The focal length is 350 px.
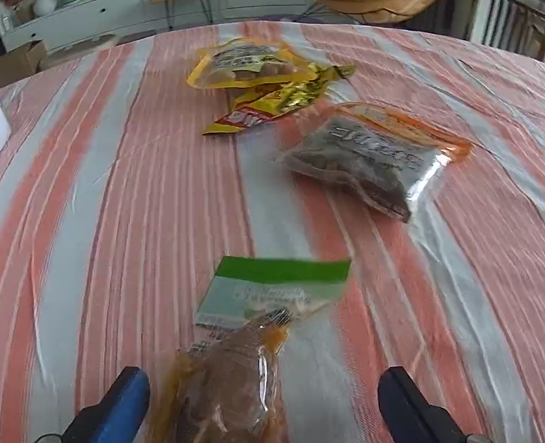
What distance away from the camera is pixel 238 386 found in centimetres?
10.6

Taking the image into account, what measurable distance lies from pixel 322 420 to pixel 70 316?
118 millimetres

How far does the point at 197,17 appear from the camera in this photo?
7.529ft

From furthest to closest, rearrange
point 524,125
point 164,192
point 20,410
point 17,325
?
point 524,125 → point 164,192 → point 17,325 → point 20,410

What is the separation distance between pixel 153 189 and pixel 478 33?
8.232ft

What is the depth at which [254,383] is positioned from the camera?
107 millimetres

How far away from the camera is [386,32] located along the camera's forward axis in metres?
0.436

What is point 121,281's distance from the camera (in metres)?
0.151

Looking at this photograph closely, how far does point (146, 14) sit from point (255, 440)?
286.4cm

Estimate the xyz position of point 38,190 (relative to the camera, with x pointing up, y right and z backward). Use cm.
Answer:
(2.8, -15.9, -20.4)

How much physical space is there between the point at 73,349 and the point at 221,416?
0.248 feet

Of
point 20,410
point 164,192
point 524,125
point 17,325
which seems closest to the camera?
point 20,410

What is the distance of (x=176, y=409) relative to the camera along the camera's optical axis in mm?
106

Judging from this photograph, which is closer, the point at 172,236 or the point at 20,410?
the point at 20,410

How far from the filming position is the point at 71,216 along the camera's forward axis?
18.4 cm

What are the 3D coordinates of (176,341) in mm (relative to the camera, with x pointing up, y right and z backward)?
(-47, -38, -130)

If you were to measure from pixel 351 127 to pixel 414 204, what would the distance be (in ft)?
0.225

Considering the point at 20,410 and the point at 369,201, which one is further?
the point at 369,201

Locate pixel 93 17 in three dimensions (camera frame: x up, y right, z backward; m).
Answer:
(1.656, -1.346, -2.157)

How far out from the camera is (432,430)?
0.069 meters

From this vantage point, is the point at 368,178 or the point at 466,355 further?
the point at 368,178

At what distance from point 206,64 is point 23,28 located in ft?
10.086

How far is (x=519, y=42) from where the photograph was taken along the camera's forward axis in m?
1.552
